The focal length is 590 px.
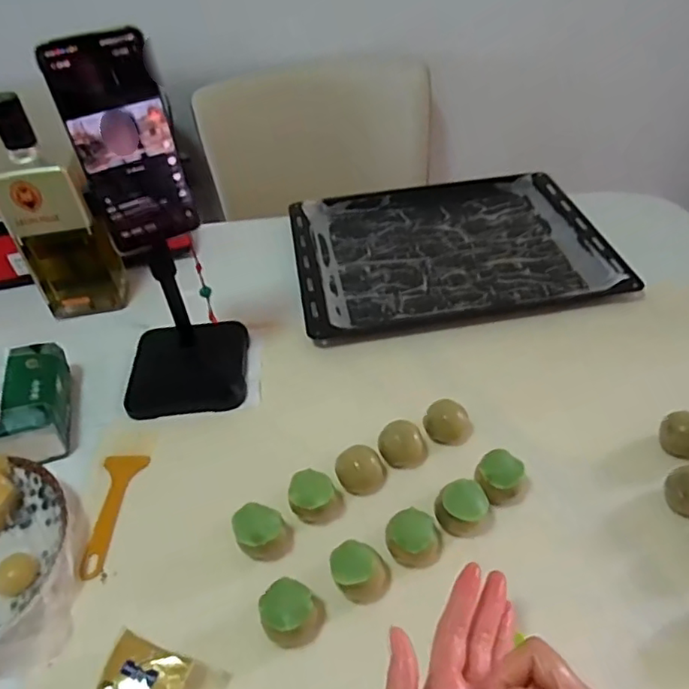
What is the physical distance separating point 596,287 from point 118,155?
0.532 meters

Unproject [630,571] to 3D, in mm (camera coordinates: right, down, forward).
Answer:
(224, 178, 454)

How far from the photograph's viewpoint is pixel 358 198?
870 mm

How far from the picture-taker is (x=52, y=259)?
2.324 feet

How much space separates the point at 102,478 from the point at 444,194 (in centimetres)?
61.3

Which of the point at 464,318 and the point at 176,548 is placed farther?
the point at 464,318

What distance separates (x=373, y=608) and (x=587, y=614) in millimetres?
160

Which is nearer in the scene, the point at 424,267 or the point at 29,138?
the point at 29,138

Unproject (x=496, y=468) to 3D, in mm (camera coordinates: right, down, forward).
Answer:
(128, 104, 490)

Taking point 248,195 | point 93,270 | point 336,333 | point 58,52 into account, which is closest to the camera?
point 58,52

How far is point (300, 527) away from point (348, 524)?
0.133ft

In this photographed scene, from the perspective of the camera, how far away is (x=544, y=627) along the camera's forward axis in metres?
0.431

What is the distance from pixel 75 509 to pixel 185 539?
10.3cm

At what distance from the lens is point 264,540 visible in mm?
457

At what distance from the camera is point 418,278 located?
28.80 inches

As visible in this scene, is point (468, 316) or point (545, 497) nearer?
point (545, 497)

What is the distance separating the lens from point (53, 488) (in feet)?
1.674

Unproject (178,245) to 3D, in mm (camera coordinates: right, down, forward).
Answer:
(-222, -133, 793)

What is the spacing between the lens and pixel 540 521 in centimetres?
48.8

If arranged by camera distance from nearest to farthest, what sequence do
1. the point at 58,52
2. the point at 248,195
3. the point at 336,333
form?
the point at 58,52, the point at 336,333, the point at 248,195

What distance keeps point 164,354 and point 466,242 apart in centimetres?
41.7

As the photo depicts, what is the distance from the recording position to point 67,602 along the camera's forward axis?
1.509 ft

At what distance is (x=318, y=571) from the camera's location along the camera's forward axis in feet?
1.542
